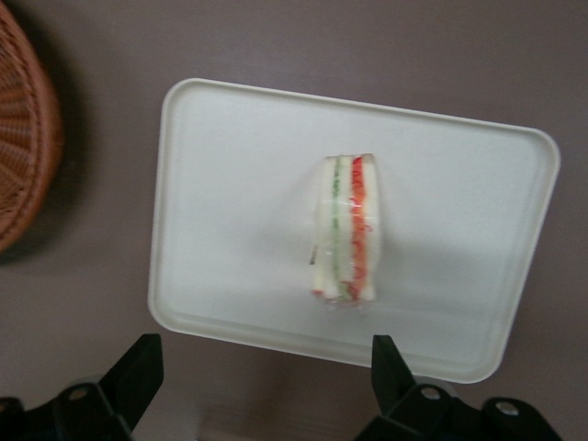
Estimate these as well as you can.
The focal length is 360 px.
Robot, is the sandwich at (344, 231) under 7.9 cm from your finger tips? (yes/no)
no
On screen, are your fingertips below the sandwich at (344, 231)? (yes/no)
yes
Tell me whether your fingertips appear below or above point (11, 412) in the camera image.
above
